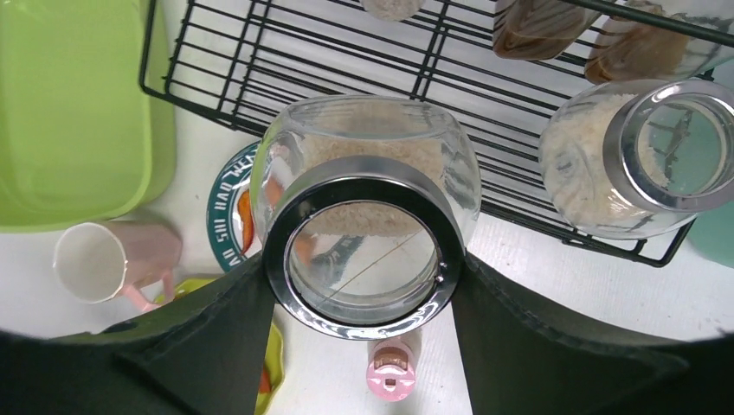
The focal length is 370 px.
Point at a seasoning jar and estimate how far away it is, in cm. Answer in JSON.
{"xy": [638, 173], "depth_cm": 19.1}
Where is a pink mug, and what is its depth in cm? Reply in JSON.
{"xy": [90, 251], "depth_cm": 40.8}
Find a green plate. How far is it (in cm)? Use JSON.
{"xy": [87, 133], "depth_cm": 49.2}
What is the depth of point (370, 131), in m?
0.139
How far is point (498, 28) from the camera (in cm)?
27.5
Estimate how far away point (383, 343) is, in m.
0.371
